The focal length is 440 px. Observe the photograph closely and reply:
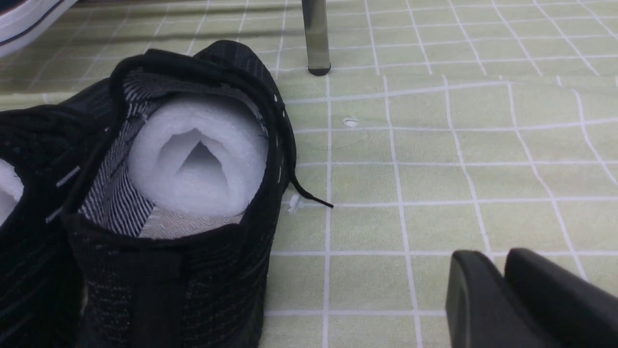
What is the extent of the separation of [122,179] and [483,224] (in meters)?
0.194

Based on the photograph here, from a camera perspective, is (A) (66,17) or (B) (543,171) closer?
(B) (543,171)

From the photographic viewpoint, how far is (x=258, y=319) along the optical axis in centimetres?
20.3

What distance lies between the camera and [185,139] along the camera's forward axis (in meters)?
0.226

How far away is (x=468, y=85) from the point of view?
0.344 metres

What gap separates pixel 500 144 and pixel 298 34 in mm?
228

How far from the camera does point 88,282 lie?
161mm

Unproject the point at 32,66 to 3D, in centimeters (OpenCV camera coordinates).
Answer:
(-26.3, -10.6, 41.7)

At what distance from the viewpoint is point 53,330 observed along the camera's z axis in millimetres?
211

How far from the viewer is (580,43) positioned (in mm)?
390

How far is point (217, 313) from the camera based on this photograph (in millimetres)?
168

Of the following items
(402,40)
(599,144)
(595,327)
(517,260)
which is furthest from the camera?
(402,40)

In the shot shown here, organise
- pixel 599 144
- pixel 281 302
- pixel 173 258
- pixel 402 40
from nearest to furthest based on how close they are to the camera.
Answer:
pixel 173 258 < pixel 281 302 < pixel 599 144 < pixel 402 40

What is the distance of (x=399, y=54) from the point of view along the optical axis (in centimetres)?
39.5

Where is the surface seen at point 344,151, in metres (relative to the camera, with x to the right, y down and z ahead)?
(0.025, -0.018, 0.304)

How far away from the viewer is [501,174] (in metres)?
0.279

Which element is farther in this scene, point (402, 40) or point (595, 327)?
point (402, 40)

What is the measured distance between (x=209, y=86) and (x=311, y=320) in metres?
0.122

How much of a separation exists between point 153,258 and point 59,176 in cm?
9.8

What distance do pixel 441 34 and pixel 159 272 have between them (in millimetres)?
361

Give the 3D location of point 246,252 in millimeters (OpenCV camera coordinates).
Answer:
(-24, 29, 170)

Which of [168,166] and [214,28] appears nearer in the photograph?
[168,166]

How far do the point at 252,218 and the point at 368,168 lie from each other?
0.133 metres
